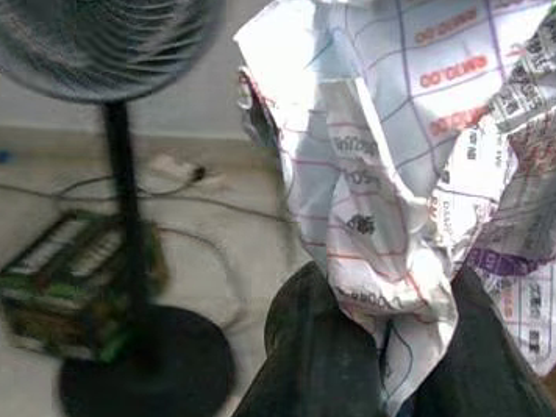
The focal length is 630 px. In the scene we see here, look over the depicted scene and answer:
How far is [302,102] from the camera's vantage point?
0.229ft

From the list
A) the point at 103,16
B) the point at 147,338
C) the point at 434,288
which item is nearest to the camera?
the point at 434,288

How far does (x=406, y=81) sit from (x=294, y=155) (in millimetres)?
14

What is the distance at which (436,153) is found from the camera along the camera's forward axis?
6.2cm

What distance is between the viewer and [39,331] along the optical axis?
1.016 meters

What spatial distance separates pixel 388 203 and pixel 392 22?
0.019 metres

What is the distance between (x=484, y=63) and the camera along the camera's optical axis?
0.202ft

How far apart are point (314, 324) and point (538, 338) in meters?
0.059

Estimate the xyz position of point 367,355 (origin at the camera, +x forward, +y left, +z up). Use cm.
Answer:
(6.2, -0.9, -1.5)

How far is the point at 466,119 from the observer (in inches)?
2.42

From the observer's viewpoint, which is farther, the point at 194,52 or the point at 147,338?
the point at 147,338

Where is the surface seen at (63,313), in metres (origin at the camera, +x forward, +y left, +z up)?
(0.967, 0.322, -0.159)

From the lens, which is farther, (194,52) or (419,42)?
(194,52)

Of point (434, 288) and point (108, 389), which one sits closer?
point (434, 288)

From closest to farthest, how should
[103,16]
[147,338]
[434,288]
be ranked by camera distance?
[434,288], [103,16], [147,338]

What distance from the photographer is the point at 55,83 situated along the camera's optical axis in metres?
0.614

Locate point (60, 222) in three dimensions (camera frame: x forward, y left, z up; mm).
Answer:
(1128, 377, -27)

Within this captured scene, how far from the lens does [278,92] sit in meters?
0.071

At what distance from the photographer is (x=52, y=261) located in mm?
1025

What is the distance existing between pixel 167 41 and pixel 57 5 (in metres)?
0.101

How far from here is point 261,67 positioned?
73 mm

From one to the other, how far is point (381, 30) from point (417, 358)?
0.034 metres
